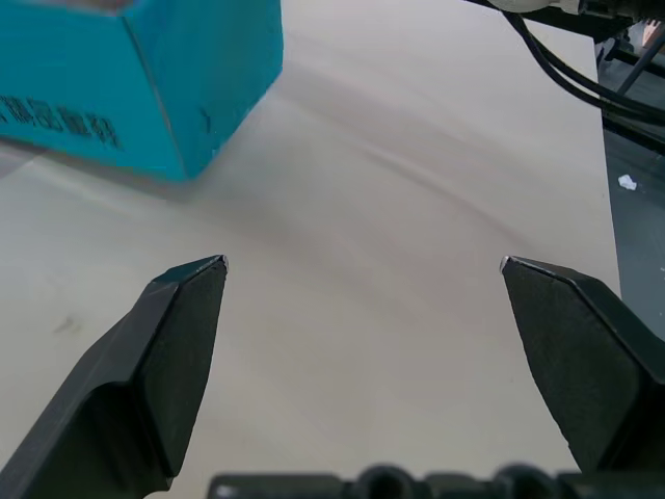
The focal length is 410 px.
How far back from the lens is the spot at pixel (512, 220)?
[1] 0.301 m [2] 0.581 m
1

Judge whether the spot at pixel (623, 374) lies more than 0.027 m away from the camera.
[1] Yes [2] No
1

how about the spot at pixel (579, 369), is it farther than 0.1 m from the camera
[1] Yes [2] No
2

